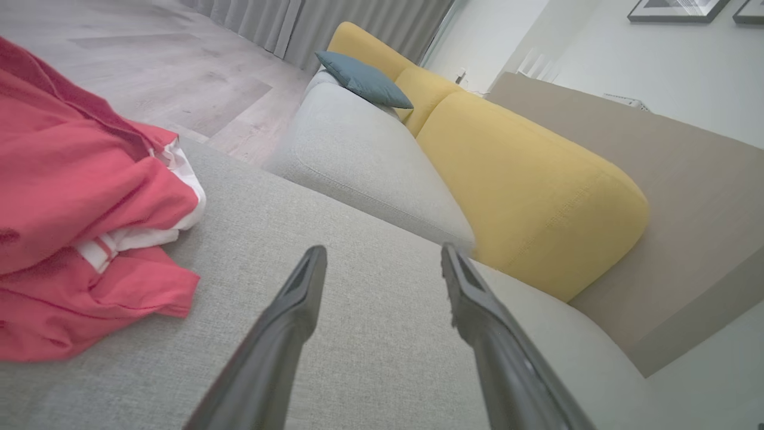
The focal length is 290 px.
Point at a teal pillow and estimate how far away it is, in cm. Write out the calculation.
Location: (359, 76)
Opposite edges: (315, 53), (412, 107)
Apparent size = sqrt((412 - 315)**2 + (107 - 53)**2) = 111 px
Real size ~ 66.3 cm
Depth = focal length * real size / apparent size = 290 * 66.3 / 111 = 173.2 cm
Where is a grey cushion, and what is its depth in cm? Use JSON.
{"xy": [348, 153], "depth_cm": 71.4}
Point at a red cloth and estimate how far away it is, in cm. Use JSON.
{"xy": [86, 187], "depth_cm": 15.9}
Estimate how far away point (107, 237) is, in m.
0.18
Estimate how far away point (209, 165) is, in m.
0.37
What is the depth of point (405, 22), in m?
3.23
